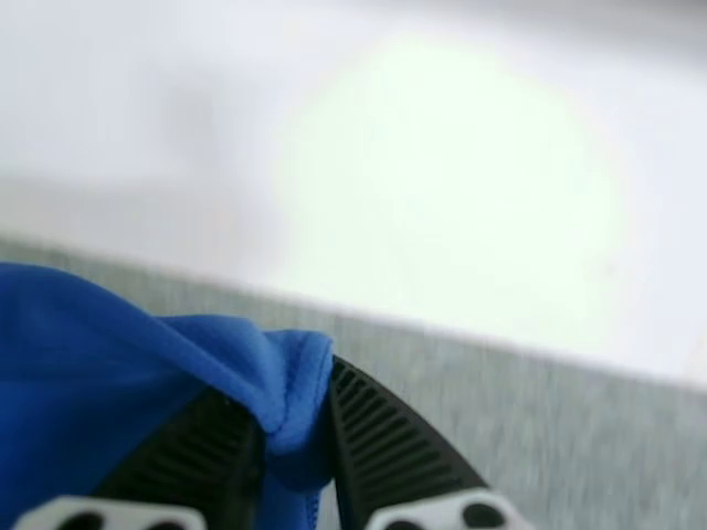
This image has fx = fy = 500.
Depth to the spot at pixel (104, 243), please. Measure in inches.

15.6 in

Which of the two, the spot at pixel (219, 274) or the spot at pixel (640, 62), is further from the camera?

The spot at pixel (219, 274)

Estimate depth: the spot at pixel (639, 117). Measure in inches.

10.7 in

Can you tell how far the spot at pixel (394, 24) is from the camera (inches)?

10.5 in

